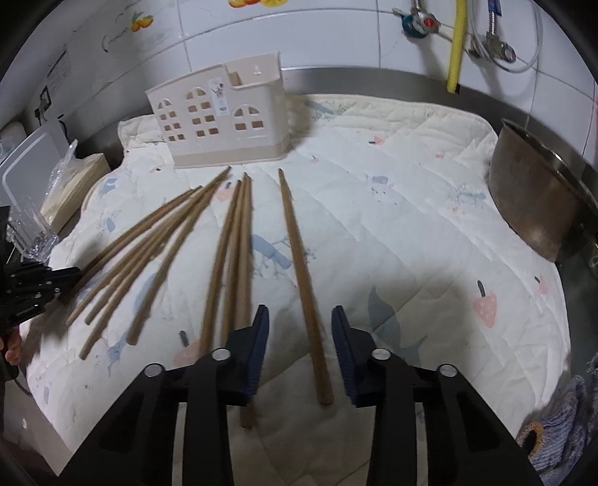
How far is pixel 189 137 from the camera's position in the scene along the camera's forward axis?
26.6cm

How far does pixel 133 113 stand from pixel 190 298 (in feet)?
1.55

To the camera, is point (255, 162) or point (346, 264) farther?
point (255, 162)

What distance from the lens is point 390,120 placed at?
0.945 feet

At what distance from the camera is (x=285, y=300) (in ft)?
0.49

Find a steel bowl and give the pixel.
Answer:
(538, 198)

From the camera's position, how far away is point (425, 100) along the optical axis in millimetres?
259

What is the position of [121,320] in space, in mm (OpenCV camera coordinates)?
(-151, 57, 148)

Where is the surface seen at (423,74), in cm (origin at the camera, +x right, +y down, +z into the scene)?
(19.2, -27.7, 23.2)

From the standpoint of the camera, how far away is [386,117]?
11.30 inches

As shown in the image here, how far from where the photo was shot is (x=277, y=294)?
155mm

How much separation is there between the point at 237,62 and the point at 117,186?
30.1 centimetres

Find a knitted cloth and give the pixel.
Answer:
(561, 441)

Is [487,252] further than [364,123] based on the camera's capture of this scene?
No

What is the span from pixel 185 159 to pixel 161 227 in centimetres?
14.4

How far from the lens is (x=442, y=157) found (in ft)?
0.87

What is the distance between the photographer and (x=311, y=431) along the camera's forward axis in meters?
0.10

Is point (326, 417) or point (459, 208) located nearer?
point (326, 417)

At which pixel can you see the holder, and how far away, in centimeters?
(221, 120), 24.0 centimeters

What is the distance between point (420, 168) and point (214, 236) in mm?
252
